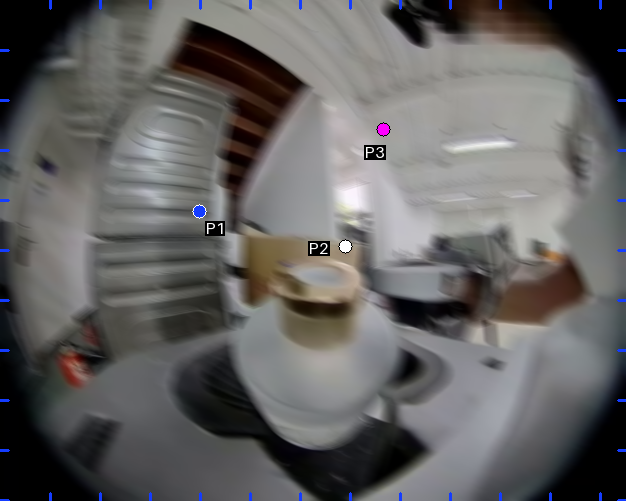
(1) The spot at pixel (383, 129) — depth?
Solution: The depth is 1.90 meters.
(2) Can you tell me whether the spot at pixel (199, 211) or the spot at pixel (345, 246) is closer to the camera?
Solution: The spot at pixel (199, 211), I think.
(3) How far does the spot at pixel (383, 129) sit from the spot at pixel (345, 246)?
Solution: Somewhere around 2.50 meters.
